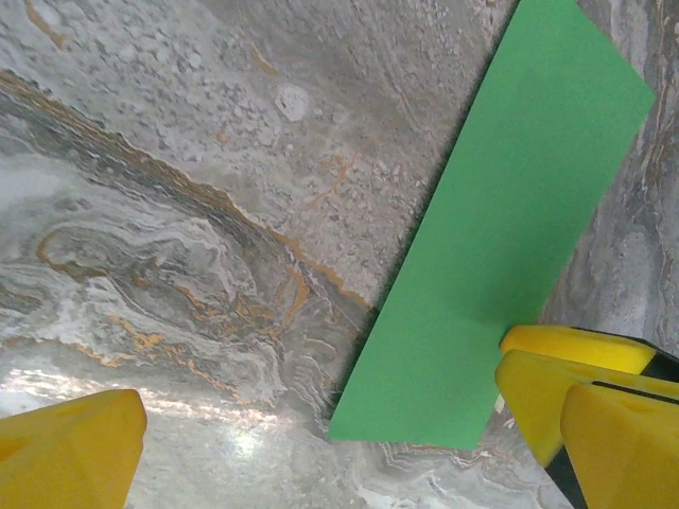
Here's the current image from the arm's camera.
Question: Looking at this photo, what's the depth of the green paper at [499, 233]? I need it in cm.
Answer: 18.2 cm

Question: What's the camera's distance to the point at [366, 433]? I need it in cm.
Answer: 18.0 cm

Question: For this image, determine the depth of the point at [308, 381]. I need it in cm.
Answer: 15.8 cm

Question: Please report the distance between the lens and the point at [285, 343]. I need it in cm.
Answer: 14.9 cm

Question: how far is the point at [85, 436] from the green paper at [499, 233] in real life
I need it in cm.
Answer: 16.3 cm

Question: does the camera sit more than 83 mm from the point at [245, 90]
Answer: yep

